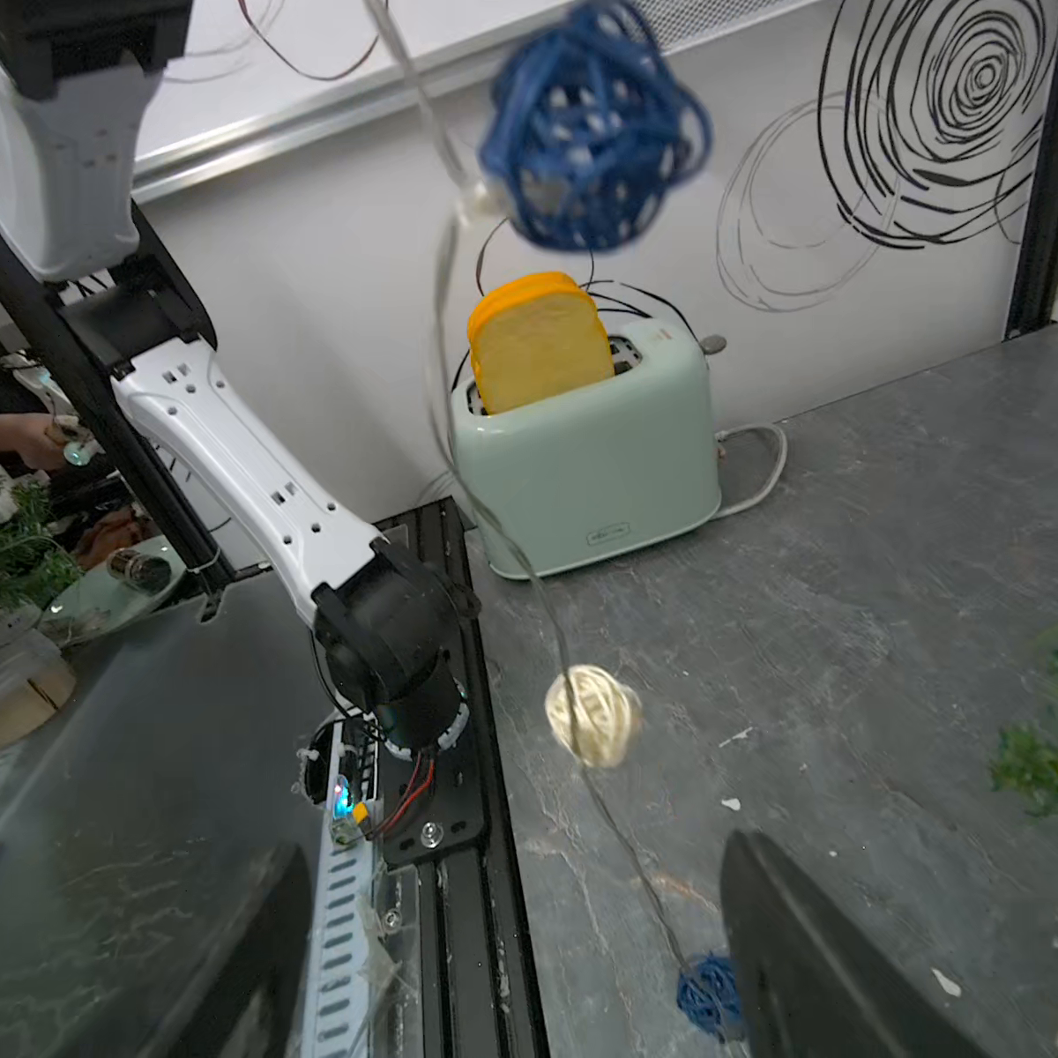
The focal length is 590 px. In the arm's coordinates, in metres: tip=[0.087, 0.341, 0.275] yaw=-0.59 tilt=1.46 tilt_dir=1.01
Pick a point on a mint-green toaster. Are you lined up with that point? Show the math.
Mint-green toaster: at (592, 468)
Going straight down, the gripper lands: below the image
Error right in the image ≈ 0.023 m
Error up in the image ≈ 0.388 m
Image right, in the arm's axes = (cos(yaw), sin(yaw)) = (cos(-0.59), sin(-0.59)) = (0.831, -0.556)
Image up, in the arm's axes = (-sin(yaw), cos(yaw)) = (0.556, 0.831)
Move = error right × image right + error up × image up = 0.023 × (0.831, -0.556) + 0.388 × (0.556, 0.831) = (0.235, 0.310) m
Target = tip + move = (0.087, 0.341) + (0.235, 0.310) = (0.322, 0.651) m
Length of the move = √(0.235² + 0.310²) = 0.389 m
Lined up (within 0.02 m)? 0.389 ≥ 0.02, so no
